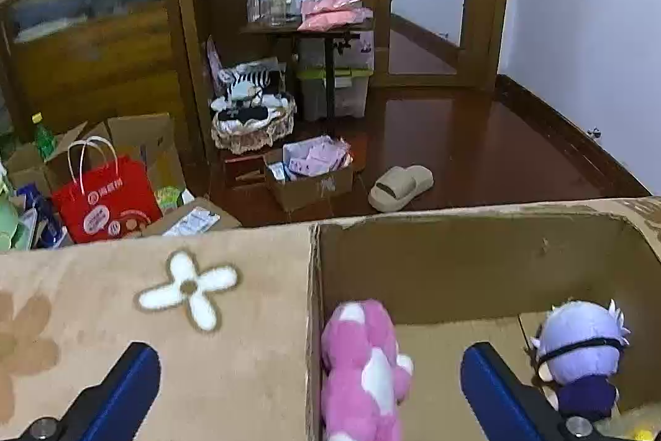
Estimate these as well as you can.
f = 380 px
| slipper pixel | [401, 188] |
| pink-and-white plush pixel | [366, 380] |
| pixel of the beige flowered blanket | [37, 343] |
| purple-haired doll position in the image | [581, 356] |
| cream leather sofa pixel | Can't see any cream leather sofa |
